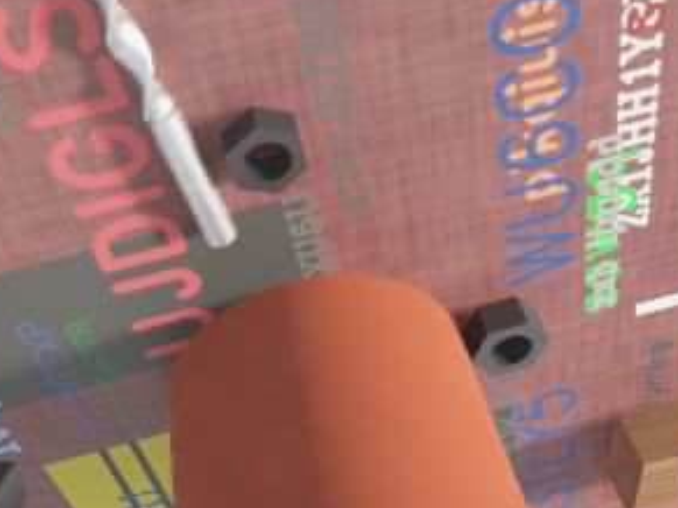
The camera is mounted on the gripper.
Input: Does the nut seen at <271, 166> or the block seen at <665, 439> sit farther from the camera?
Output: The block.
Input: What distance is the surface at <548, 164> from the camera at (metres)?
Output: 0.209 m.
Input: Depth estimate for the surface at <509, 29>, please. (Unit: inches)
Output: 7.1 in.
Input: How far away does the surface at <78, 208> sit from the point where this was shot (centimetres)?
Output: 19.0 cm.
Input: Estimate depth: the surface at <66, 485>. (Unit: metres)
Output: 0.258 m.
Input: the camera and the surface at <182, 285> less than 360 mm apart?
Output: Yep.
